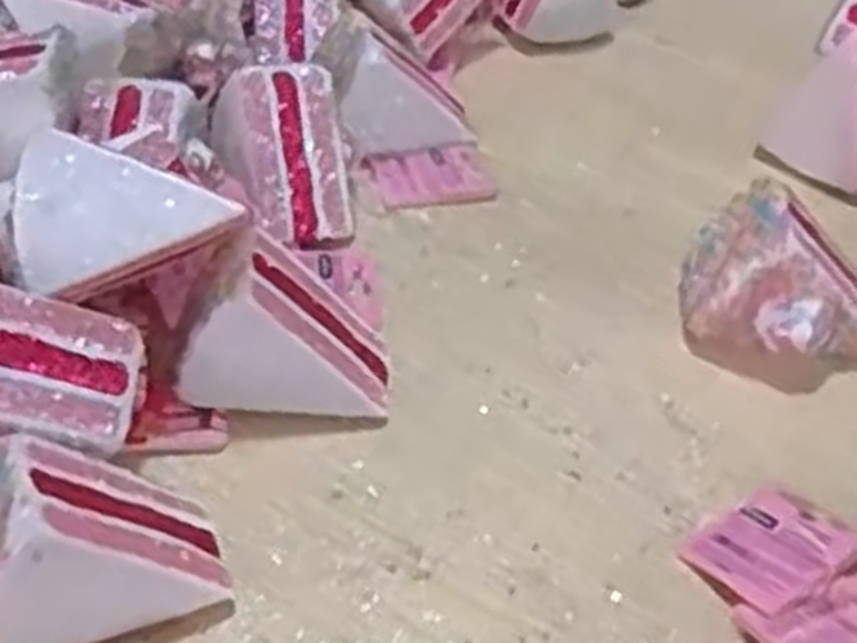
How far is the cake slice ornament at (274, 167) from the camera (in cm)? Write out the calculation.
Endpoints: (289, 63), (289, 247)
True size ≈ 9.0 cm
Apparent size = 247 - 63 = 184 px
Focal length ≈ 1200 px
Distance = focal length · true size / apparent size = 1200 · 9.0 / 184 = 58.7 cm
